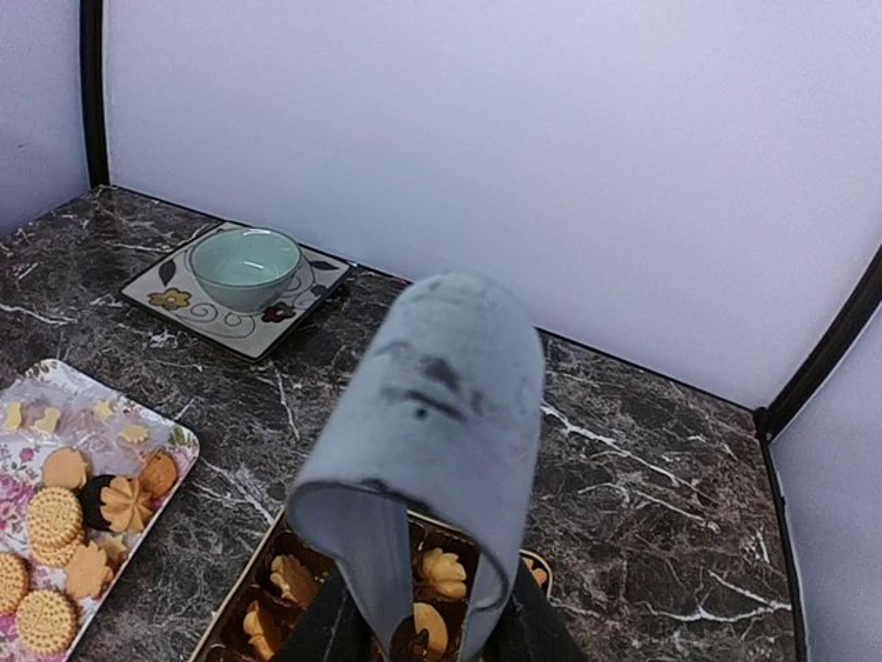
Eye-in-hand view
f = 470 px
Is the tray located at 50,382 to the gripper's left or to its right? Use a full sentence. Answer: The side of the gripper that the tray located at 50,382 is on is the left.
How deep is the tray located at 50,382 relative to the fingertips, in the gripper's pointing direction? Use a full sentence. Answer: For the fingertips to be even with the tray located at 50,382, the arm must advance 0.228 m.
